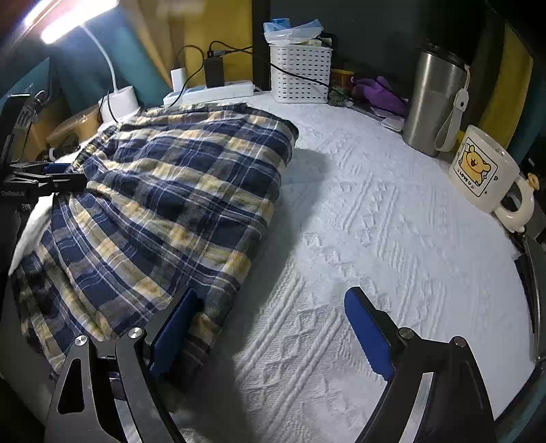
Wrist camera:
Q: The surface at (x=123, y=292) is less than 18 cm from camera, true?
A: Yes
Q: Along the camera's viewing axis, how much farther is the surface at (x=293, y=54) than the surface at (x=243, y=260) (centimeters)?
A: 12.6 cm farther.
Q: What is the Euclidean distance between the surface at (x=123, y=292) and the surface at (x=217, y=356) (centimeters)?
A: Somewhere around 6.9 cm.
